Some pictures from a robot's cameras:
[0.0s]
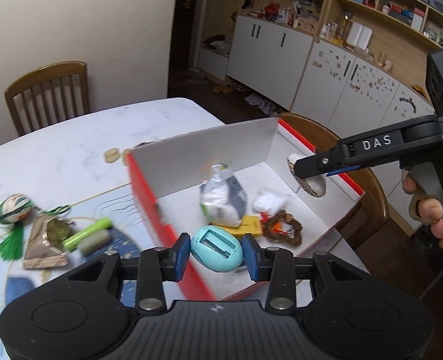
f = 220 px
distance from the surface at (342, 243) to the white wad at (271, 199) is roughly 16.2 centimetres
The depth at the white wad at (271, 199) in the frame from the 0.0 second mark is 36.3 centimetres.
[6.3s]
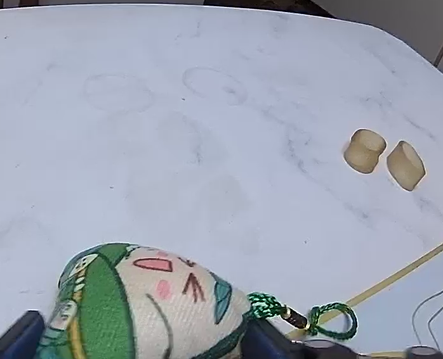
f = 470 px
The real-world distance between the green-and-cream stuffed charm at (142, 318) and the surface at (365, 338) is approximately 13.3 centimetres.
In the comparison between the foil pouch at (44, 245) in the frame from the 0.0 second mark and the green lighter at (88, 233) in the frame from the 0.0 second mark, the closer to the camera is the foil pouch.
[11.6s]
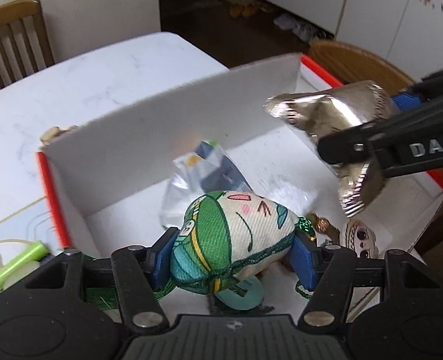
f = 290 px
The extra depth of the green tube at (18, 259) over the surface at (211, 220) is 10.4 centimetres.
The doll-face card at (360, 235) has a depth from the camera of 24.2 centimetres.
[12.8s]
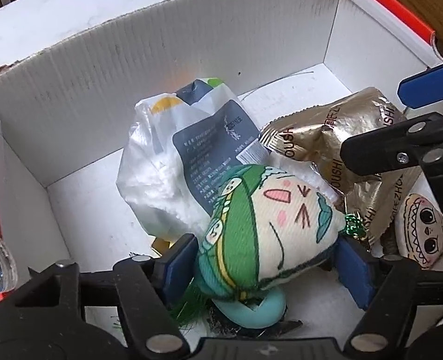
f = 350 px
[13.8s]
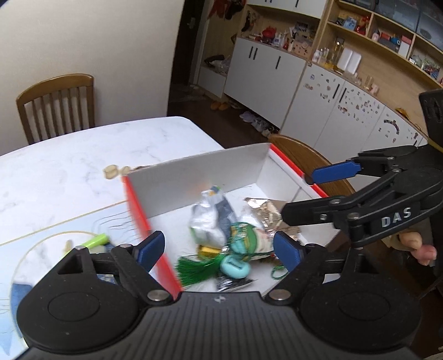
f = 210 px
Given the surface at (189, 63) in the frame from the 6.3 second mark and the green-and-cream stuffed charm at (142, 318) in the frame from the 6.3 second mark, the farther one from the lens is the surface at (189, 63) in the frame from the 6.3 second mark.
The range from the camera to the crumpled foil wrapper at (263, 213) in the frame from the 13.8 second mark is 35.1 centimetres.
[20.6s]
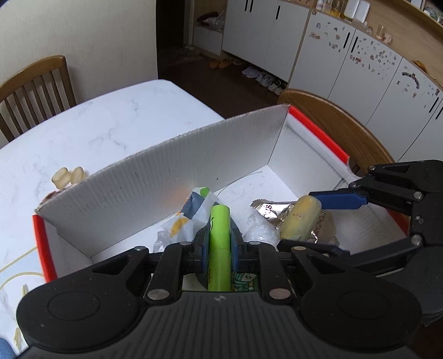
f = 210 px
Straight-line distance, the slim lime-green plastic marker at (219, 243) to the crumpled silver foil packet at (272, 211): 9.1 centimetres.
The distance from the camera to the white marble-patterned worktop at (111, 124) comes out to 33.0 centimetres.
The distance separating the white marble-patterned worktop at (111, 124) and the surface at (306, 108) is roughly 42.9 centimetres.
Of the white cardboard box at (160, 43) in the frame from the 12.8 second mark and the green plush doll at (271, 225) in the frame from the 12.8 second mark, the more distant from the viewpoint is the white cardboard box.
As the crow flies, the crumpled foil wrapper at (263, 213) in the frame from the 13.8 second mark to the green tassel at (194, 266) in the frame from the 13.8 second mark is 14.7 centimetres.
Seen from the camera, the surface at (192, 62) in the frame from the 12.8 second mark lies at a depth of 23.9 centimetres.
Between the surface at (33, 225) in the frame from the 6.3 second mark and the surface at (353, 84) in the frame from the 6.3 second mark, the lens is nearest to the surface at (33, 225) in the frame from the 6.3 second mark.
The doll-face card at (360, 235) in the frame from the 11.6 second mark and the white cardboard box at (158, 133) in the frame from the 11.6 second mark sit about 20.9 centimetres from each other.
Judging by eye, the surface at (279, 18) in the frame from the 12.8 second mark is 24.2 centimetres from the camera.
